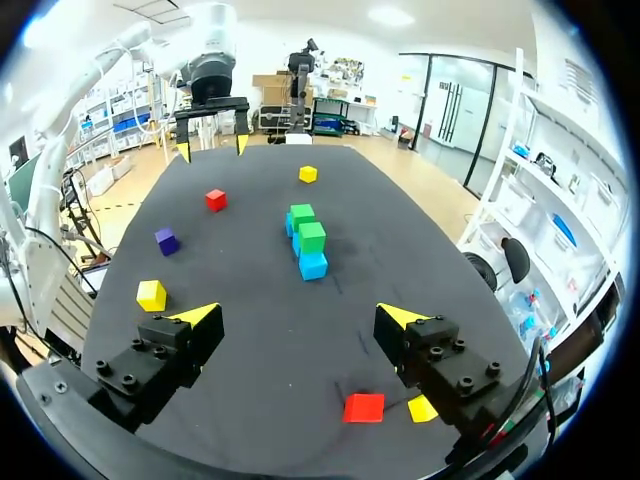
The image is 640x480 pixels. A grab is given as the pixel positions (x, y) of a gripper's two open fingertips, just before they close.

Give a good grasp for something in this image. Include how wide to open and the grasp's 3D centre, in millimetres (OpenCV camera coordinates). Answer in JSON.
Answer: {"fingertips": [[155, 251], [181, 238]], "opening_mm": 52, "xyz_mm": [-228, 20, 295]}

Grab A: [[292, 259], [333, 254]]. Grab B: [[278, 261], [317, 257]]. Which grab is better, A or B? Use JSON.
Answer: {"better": "A", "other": "finger_hits_object"}

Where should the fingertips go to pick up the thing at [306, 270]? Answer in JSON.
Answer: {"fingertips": [[293, 254], [329, 250]]}

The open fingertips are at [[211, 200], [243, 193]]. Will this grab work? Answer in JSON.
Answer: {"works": false, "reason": "finger_hits_object"}

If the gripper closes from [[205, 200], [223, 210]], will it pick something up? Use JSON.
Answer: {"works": true}

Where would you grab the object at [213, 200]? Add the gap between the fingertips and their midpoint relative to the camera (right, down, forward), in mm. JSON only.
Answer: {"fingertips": [[200, 209], [233, 200]], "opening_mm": 71, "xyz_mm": [-178, -57, 393]}

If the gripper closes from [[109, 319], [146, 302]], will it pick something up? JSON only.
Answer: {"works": false, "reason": "finger_hits_object"}

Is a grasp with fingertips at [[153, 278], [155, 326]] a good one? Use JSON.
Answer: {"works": true}

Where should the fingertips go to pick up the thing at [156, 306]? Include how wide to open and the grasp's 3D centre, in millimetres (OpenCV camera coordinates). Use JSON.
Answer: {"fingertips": [[135, 308], [177, 291]], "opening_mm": 71, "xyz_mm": [-200, 89, 217]}

